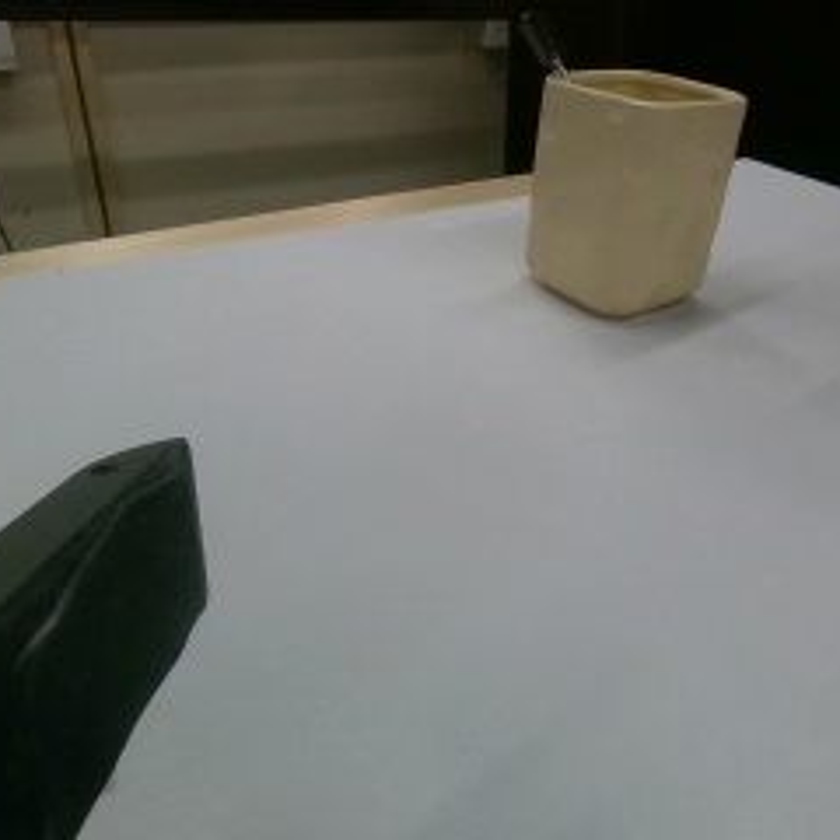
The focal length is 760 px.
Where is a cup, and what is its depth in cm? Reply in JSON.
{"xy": [642, 131], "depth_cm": 34.3}
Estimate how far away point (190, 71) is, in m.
1.405
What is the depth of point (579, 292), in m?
0.400
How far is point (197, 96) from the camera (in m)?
1.436
